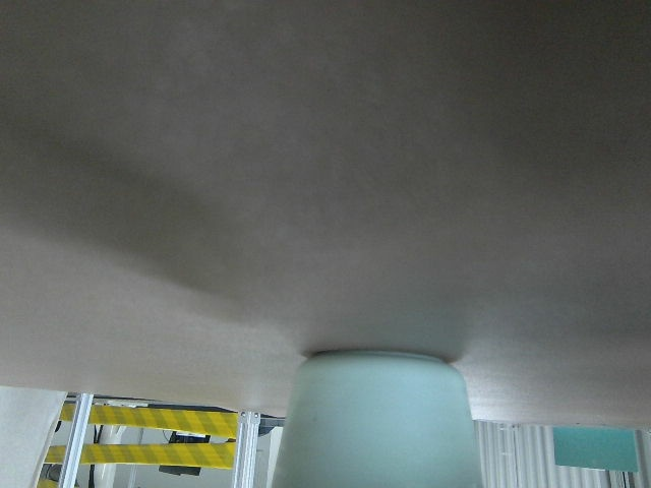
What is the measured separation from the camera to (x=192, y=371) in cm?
24.8

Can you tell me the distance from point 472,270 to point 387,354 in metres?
0.08

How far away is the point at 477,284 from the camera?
0.07 m

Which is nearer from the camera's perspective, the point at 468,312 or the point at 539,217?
the point at 539,217

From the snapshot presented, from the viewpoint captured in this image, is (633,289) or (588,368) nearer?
(633,289)

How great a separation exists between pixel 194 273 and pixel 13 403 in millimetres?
1236

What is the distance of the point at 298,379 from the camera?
0.502 ft

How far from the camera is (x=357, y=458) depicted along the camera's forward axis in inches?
4.76

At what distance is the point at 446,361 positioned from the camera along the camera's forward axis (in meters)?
0.16

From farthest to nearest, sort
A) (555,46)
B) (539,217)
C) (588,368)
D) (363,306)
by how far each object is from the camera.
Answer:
1. (588,368)
2. (363,306)
3. (539,217)
4. (555,46)

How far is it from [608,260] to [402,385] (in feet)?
0.27

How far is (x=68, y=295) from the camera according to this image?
0.10 m

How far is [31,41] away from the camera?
3.2cm

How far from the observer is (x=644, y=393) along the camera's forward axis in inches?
8.46

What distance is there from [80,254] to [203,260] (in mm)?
20

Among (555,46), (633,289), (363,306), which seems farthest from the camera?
(363,306)

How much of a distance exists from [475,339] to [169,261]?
7.9 cm

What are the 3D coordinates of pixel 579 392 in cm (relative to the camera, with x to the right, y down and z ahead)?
(12.3, 7.1, 22.9)

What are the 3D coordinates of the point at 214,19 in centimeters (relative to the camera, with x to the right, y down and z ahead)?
(-0.7, -1.4, 2.9)

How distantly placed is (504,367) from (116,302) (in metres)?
0.12

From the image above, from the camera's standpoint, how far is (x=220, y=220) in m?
0.06

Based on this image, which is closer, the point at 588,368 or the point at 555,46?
the point at 555,46

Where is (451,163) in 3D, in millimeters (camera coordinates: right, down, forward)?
(11, -8, 43)
